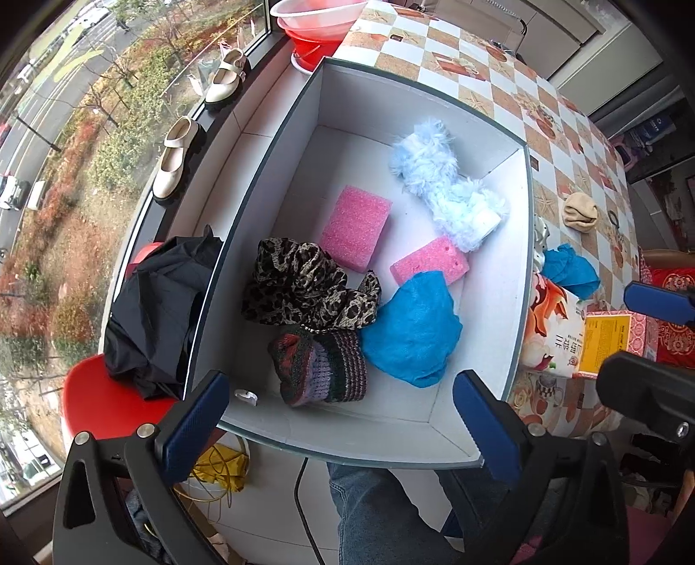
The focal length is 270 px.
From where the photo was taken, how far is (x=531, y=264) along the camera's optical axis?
16.1 centimetres

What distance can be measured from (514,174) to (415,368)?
0.20m

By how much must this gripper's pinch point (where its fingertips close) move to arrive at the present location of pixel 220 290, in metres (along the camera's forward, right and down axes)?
(0.014, -0.070, -0.038)

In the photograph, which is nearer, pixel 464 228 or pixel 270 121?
pixel 464 228

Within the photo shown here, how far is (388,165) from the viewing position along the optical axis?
0.26 meters

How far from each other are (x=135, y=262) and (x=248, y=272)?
0.46 meters

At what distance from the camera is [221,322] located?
162 mm

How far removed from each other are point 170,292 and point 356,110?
37.4cm

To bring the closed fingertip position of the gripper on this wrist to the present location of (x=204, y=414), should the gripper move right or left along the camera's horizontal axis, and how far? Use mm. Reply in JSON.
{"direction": "left", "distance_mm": 50}

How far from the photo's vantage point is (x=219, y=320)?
0.16 meters

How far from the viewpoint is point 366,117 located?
0.23 m

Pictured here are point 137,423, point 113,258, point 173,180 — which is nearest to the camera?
point 137,423

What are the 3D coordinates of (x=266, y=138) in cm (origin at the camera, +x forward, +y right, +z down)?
(81.9, -27.0, -57.2)

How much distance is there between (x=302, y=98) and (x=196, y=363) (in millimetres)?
194

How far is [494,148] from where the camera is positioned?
20.3 cm

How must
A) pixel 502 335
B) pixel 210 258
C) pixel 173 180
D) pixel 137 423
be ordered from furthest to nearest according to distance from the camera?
pixel 173 180, pixel 210 258, pixel 137 423, pixel 502 335

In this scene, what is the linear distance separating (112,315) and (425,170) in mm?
561

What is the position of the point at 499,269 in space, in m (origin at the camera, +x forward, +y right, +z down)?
(0.201, 0.137, -0.024)

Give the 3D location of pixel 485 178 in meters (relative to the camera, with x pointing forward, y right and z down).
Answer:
(0.251, 0.165, -0.134)

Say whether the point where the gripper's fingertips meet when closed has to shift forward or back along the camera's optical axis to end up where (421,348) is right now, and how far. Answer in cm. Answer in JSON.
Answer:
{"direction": "forward", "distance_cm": 5.8}

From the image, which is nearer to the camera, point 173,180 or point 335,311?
point 335,311

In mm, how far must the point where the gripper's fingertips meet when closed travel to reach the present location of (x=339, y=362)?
64

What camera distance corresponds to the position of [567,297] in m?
0.21

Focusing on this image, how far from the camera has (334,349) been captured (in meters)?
0.20

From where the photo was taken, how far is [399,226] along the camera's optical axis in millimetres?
252

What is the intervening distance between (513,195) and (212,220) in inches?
32.92

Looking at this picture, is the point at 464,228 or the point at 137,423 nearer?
the point at 464,228
